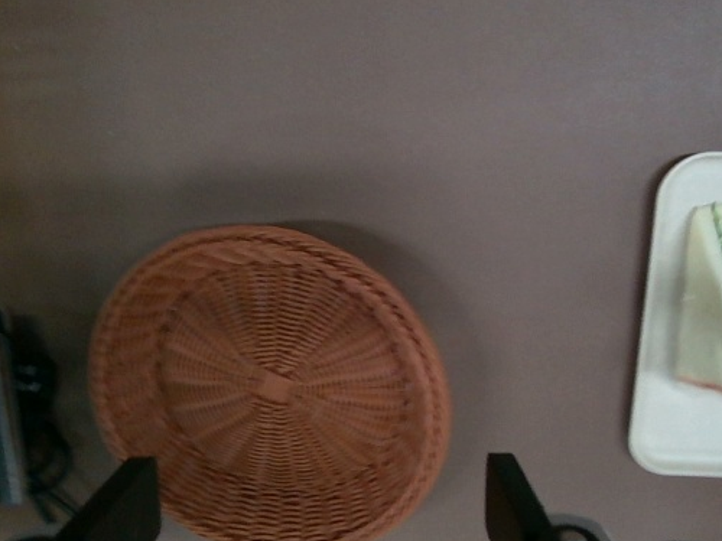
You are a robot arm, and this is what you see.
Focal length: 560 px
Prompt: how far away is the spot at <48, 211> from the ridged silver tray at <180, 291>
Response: I can't see the ridged silver tray here.

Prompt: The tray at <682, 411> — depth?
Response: Around 44.3 cm.

